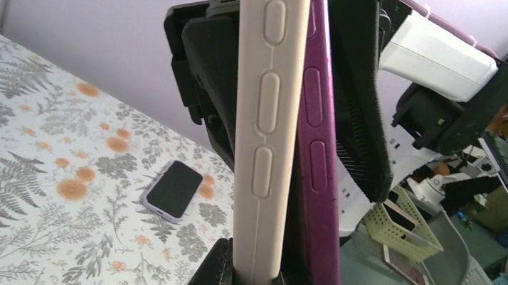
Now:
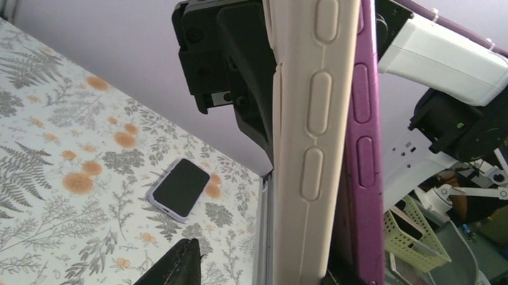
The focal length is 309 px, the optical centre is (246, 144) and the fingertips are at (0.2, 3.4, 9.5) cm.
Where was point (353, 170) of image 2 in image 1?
[305, 174]
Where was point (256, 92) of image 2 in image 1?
[222, 112]
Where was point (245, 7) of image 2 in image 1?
[214, 21]
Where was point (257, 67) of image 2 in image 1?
[221, 89]
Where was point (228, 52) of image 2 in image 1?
[195, 71]
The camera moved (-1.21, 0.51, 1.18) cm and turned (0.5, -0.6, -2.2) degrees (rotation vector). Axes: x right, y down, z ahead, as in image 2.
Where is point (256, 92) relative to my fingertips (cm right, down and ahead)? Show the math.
In image 1: (222, 112)
Lens distortion: small
Without the rotation = (222, 112) rotated by (-0.5, 0.6, 2.2) degrees = (226, 114)
Shift in x = 226 - 256 = -30 px
Pixels from centre = 226 - 246 = -20 px
Depth = (focal length * move right - pixels from centre * move ahead) / shift = (309 * (-1.21) - (-20) * 1.18) / (-30) = (-373.89 - (-23.6)) / (-30) = -350.29 / (-30) = 11.7 cm
Right of the camera = (x - centre x) * depth / focal length = (256 - 246) * 11.7 / 309 = 0.4 cm
Down from the camera = (y - centre y) * depth / focal length = (92 - 144) * 11.7 / 309 = -2.0 cm
From the fingertips = (right, down, depth) - fingertips = (0.4, -2.0, 11.7) - (0.2, 3.4, 9.5) = (0.2, -5.4, 2.2) cm
If I closed now, would that point be between the fingertips? no
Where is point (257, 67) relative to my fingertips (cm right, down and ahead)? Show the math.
In image 1: (221, 89)
Lens distortion: small
Without the rotation = (221, 89) rotated by (-0.5, 0.6, 2.2) degrees = (226, 91)
Shift in x = 226 - 257 = -31 px
Pixels from centre = 226 - 246 = -20 px
Depth = (focal length * move right - pixels from centre * move ahead) / shift = (309 * (-1.21) - (-20) * 1.18) / (-31) = (-373.89 - (-23.6)) / (-31) = -350.29 / (-31) = 11.3 cm
Right of the camera = (x - centre x) * depth / focal length = (257 - 246) * 11.3 / 309 = 0.4 cm
Down from the camera = (y - centre y) * depth / focal length = (67 - 144) * 11.3 / 309 = -2.8 cm
From the fingertips = (right, down, depth) - fingertips = (0.4, -2.8, 11.3) - (0.2, 3.4, 9.5) = (0.2, -6.2, 1.8) cm
If I closed now, would that point be between the fingertips? no
